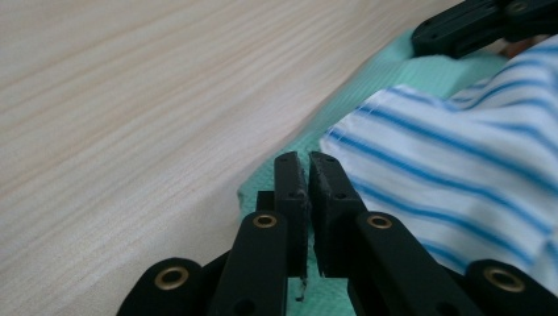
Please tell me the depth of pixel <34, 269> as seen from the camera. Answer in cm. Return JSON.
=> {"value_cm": 11.0}
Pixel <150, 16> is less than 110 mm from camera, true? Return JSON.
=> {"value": false}
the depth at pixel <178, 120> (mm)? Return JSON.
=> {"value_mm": 145}
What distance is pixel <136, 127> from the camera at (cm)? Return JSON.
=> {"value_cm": 14.0}
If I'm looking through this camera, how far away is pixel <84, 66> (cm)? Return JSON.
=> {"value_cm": 15.1}
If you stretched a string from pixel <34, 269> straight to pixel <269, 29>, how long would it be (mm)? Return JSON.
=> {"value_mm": 169}
